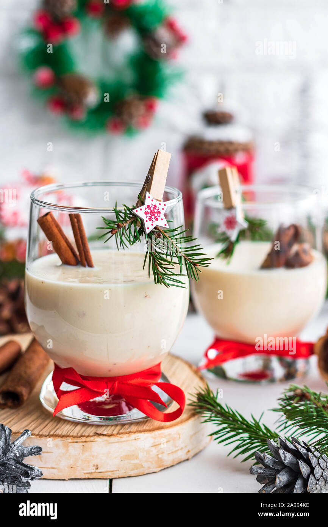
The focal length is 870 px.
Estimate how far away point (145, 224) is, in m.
0.393
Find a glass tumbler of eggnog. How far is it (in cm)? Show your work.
Pixel: (99, 297)
Endpoints: (86, 183), (113, 421)
Apparent span = sqrt((113 - 86)**2 + (421 - 183)**2) = 240 px
Real span ~ 11.6 cm
Depth = focal length * real span / apparent span = 870 * 11.6 / 240 = 42.0 cm
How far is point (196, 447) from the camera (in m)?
0.435
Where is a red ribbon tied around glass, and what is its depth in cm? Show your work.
Pixel: (121, 388)
Endpoints: (53, 383), (185, 397)
Apparent span = sqrt((185 - 53)**2 + (397 - 383)**2) = 133 px
Real span ~ 6.6 cm
Depth = focal length * real span / apparent span = 870 * 6.6 / 133 = 43.2 cm
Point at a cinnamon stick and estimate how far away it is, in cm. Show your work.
Pixel: (81, 240)
Endpoints: (74, 214), (88, 267)
Apparent span = sqrt((88 - 74)**2 + (267 - 214)**2) = 55 px
Real span ~ 2.6 cm
Depth = focal length * real span / apparent span = 870 * 2.6 / 55 = 41.1 cm
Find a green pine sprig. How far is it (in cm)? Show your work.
Pixel: (158, 247)
Endpoints: (103, 217), (199, 271)
Apparent span = sqrt((199 - 103)**2 + (271 - 217)**2) = 110 px
Real span ~ 5.1 cm
Depth = focal length * real span / apparent span = 870 * 5.1 / 110 = 40.3 cm
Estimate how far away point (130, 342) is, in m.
0.415
